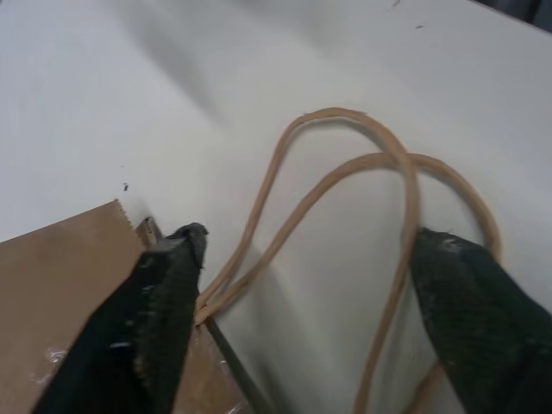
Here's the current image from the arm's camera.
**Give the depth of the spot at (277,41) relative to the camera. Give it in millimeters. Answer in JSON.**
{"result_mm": 135}

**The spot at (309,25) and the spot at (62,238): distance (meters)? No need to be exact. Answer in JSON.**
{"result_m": 0.13}

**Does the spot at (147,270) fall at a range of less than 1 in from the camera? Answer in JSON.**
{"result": false}

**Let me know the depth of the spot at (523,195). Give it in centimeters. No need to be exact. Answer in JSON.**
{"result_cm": 8}

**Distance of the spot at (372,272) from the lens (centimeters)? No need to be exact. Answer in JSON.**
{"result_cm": 10}

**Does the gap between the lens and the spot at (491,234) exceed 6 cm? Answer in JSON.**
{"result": true}

